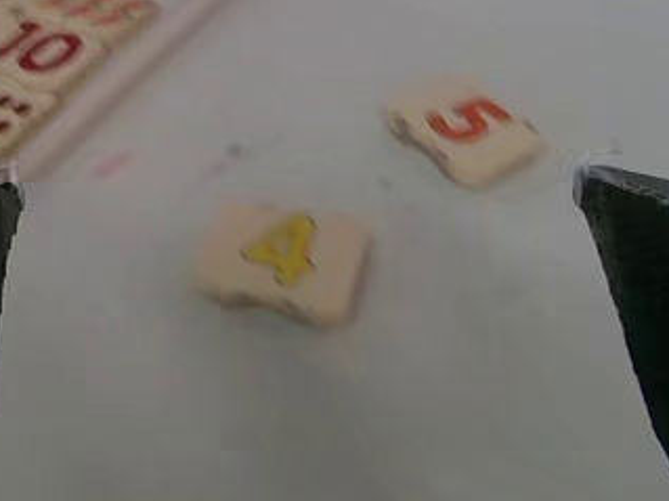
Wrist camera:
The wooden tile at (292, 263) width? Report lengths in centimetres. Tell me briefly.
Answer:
It measures about 3.5cm.
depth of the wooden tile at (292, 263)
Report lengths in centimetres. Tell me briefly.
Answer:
Looks like 17.7cm.
